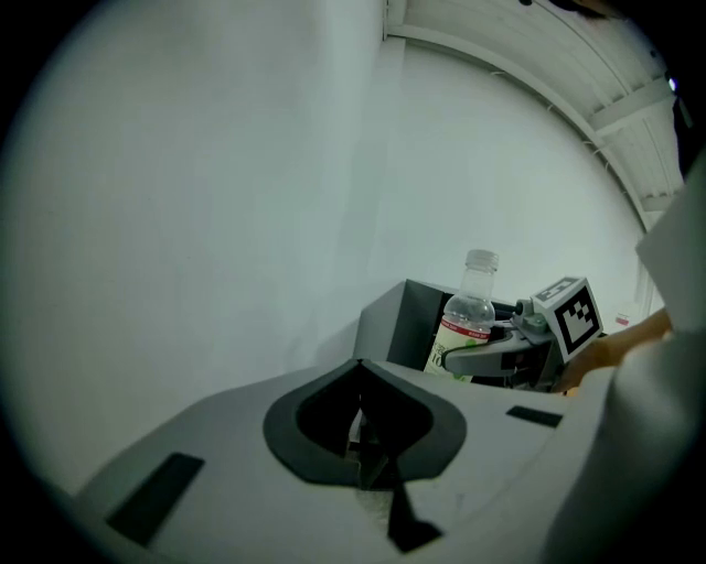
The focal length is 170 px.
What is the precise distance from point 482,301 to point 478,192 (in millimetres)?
795

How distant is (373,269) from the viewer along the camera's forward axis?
73.0 centimetres

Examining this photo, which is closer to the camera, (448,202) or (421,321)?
(421,321)

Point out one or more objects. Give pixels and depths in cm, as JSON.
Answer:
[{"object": "bottle", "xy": [469, 313], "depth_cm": 17.3}, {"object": "grey bin", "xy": [392, 325], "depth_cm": 75.1}]

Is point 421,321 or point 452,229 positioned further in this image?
point 452,229

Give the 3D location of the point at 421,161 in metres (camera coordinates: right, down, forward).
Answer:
(0.306, -0.547, 0.662)

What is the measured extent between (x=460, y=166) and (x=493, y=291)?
64.3 centimetres

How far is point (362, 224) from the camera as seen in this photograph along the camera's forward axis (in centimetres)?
64.9

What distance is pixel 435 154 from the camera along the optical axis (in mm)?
654

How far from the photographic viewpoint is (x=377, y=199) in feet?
2.12

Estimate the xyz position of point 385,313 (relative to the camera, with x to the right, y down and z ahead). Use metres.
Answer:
(0.132, 0.164, 0.748)

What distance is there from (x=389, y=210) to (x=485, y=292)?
23.92 inches

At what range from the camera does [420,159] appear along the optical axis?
2.170ft

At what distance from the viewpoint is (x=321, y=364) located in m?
0.70

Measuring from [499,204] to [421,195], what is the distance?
1.418 ft

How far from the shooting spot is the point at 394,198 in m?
0.69

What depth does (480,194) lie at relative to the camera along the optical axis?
26.02 inches
